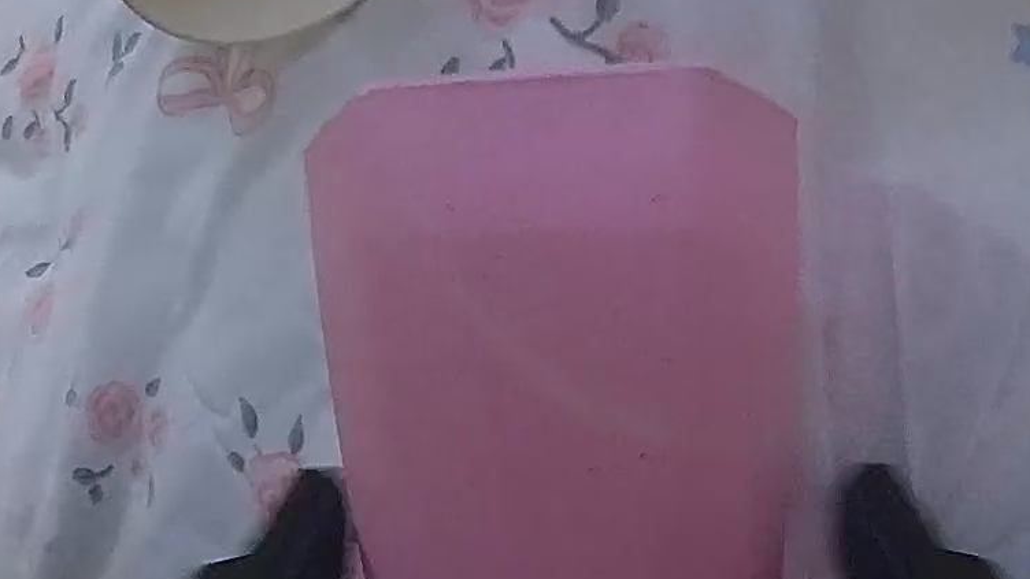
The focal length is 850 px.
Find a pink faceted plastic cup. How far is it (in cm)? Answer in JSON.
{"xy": [555, 268], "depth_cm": 8.6}
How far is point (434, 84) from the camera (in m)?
0.088
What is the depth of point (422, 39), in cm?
16.5
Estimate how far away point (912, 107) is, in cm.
11.5
